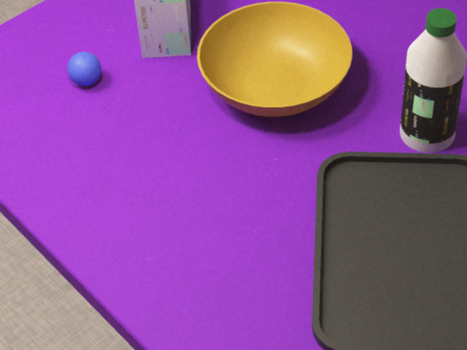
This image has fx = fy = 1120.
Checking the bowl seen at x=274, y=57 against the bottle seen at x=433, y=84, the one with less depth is the bottle.
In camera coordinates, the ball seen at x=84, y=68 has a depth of 1.3 m.
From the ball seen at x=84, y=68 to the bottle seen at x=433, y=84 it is 0.4 m.
